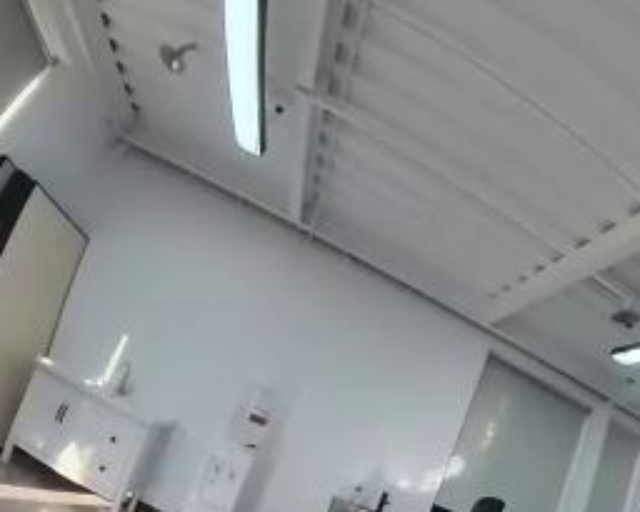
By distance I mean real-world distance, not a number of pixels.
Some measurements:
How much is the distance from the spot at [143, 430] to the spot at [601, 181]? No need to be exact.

333 cm.

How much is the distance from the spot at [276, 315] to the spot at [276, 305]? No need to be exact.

9 cm.

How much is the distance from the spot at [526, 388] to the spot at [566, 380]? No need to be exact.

52 cm.

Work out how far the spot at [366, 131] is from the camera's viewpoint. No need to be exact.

254 cm.

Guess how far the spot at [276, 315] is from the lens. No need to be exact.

342 cm.

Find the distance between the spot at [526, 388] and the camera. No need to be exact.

335 cm.

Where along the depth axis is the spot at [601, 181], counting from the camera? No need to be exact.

172 cm.

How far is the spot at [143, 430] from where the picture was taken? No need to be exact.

255 cm.

